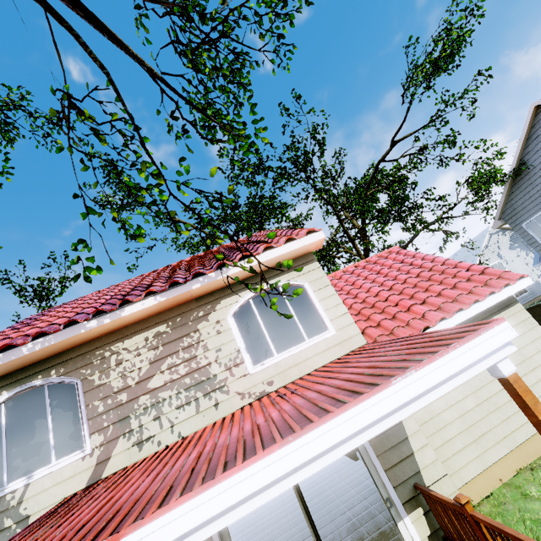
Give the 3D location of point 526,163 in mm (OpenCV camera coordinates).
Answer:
(13109, -5482, 13867)

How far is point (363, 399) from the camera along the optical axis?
92.3 inches

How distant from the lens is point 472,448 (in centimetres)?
591

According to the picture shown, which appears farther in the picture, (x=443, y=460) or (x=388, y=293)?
(x=388, y=293)

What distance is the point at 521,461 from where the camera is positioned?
19.2ft

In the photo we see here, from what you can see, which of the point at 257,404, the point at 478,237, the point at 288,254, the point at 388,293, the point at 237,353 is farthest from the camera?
the point at 478,237

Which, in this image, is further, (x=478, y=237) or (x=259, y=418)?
(x=478, y=237)

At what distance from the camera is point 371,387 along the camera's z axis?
2568 millimetres

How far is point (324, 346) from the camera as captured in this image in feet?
18.7

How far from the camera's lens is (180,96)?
161 inches

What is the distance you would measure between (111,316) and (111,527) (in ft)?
12.9

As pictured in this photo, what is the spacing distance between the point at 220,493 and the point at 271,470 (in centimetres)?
42

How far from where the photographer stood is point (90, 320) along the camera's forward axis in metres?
5.28

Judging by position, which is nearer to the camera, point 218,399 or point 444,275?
point 218,399

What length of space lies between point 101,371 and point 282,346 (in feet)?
11.9

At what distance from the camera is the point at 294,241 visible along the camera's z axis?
20.6 feet

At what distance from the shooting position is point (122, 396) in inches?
202

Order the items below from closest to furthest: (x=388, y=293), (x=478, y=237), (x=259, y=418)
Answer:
(x=259, y=418), (x=388, y=293), (x=478, y=237)

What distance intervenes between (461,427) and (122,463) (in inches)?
275

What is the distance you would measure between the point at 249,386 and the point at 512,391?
13.0 feet

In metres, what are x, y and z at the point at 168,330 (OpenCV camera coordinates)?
(-2.16, 1.26, 5.73)

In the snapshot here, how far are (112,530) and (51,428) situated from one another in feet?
13.4

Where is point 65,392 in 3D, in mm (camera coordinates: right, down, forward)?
(-3925, 2339, 5180)
